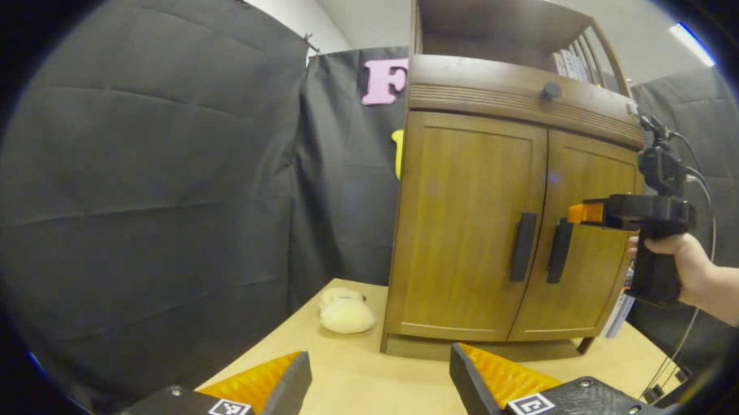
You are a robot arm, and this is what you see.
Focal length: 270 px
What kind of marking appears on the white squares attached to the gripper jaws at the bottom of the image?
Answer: Black-and-white fiducial-style patterns
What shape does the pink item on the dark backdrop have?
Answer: It is shaped like the capital letter F.
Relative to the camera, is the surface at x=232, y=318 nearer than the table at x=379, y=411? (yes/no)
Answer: No.
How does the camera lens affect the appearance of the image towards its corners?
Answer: The corners are darkened and the view is curved, as with a wide-angle fisheye lens.
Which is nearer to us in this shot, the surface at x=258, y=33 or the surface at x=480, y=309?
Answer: The surface at x=480, y=309.
